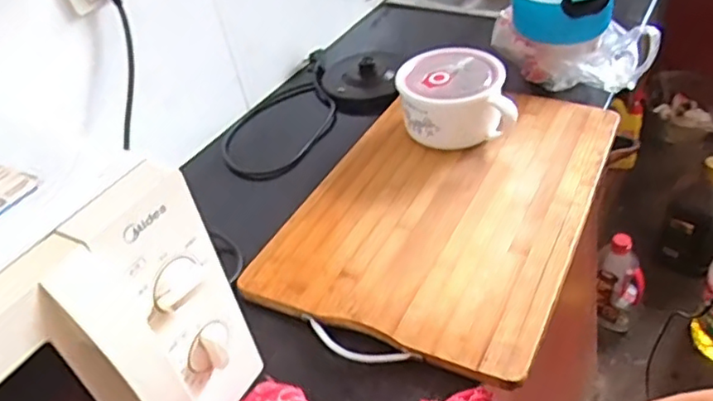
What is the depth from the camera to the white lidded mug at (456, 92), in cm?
80.4
